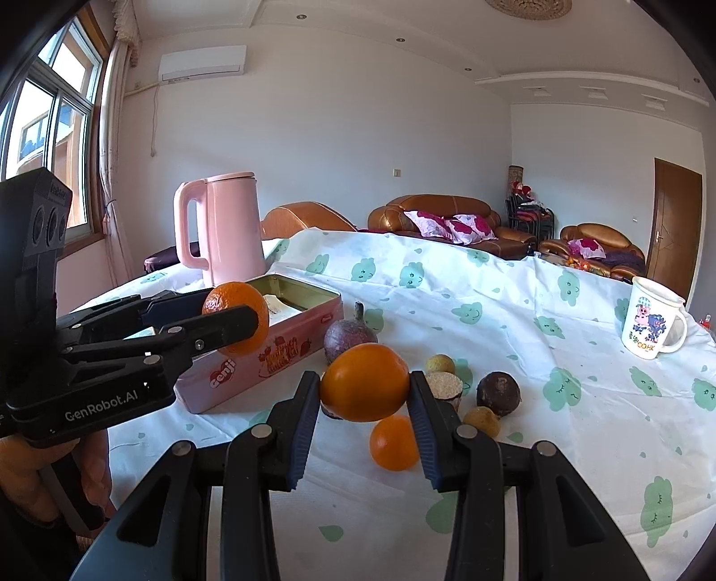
i need the depth for the spot at pixel (528, 339)
The spot at pixel (528, 339) appears at a camera distance of 28 centimeters.
Checking: how far is the spot at pixel (528, 324) from my camera right now?
In this image, the depth of the spot at pixel (528, 324) is roughly 32 centimeters.
checking depth order, the spot at pixel (492, 395) or the spot at pixel (377, 129) nearer the camera?
Between the spot at pixel (377, 129) and the spot at pixel (492, 395), the nearer to the camera turns out to be the spot at pixel (492, 395).
Determine whether the spot at pixel (442, 225) is positioned farther from the camera than the spot at pixel (286, 440). Return a boolean.
True
Looking at this photo, what's the depth of the spot at pixel (249, 191)?
The distance from the camera to the spot at pixel (249, 191) is 46 centimeters.
